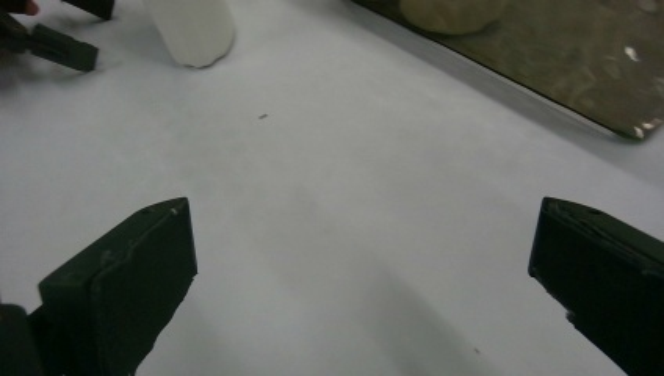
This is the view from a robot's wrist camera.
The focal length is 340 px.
how far behind the spot at pixel (642, 107), depth-wise, is the spot at pixel (404, 54)? Roughly is fine.

From the camera, the spot at pixel (404, 54) is more distant than the spot at pixel (642, 107) by 8 cm.

What's the distance from my viewpoint to the spot at pixel (368, 199)? Roughly is fine.

The spot at pixel (368, 199) lies at roughly 18 cm from the camera.

Who's closer to the camera, the spot at pixel (614, 231) or the spot at pixel (443, 246)?

Of the spot at pixel (614, 231) and the spot at pixel (443, 246), nearest the camera position is the spot at pixel (614, 231).

What's the distance to the spot at pixel (74, 303) from the camera position? Roughly is fine.

The picture puts the spot at pixel (74, 303) at a depth of 5 cm.

I'm wondering how far the spot at pixel (443, 246) is from the spot at pixel (74, 303). Roughly is fine.

The Euclidean distance from the spot at pixel (74, 303) to the spot at pixel (443, 246) measures 15 cm.

Depth to the spot at pixel (68, 361), please. Roughly is fine.

The estimated depth of the spot at pixel (68, 361) from the camera is 6 cm.

